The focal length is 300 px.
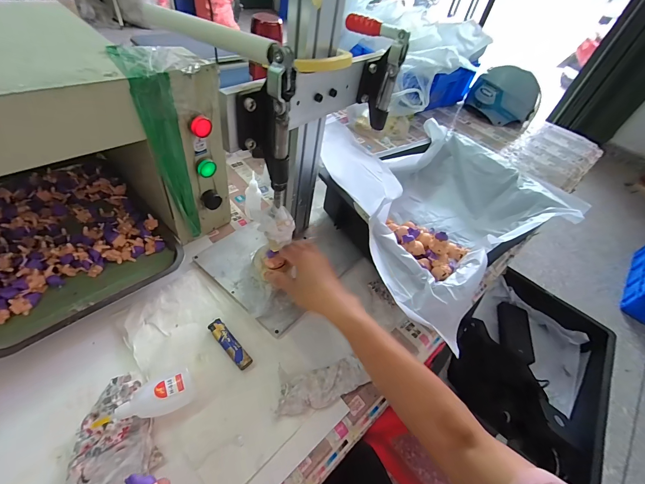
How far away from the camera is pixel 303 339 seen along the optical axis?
0.450m

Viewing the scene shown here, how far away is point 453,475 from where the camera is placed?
31.7 cm

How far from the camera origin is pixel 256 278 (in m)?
0.468

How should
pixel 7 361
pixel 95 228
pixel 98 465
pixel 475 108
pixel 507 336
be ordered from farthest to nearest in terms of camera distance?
pixel 475 108 → pixel 507 336 → pixel 95 228 → pixel 7 361 → pixel 98 465

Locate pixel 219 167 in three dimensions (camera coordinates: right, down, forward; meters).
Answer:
(-0.169, -0.122, 0.487)

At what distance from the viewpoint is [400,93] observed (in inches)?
32.88

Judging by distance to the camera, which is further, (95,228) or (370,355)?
(95,228)

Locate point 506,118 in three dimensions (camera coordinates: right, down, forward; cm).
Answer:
(63.4, -42.6, 102.6)

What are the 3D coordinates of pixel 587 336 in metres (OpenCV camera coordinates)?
(0.640, 0.228, 0.719)

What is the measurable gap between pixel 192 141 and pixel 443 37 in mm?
1077

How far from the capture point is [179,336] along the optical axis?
424 mm

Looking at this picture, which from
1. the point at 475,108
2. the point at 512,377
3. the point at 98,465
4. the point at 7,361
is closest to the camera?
the point at 98,465

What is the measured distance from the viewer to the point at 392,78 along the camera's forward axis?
0.420 metres

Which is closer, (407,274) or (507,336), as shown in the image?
(407,274)

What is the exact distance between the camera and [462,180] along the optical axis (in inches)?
28.45

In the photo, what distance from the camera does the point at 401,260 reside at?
453 mm

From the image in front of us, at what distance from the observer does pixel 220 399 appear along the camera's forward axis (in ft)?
1.240

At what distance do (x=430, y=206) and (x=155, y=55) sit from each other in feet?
1.850

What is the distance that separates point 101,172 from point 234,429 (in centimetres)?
51.2

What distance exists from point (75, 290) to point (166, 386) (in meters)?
0.216

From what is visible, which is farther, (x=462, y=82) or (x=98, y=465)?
(x=462, y=82)

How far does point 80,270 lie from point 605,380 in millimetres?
1021

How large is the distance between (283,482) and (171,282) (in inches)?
12.52
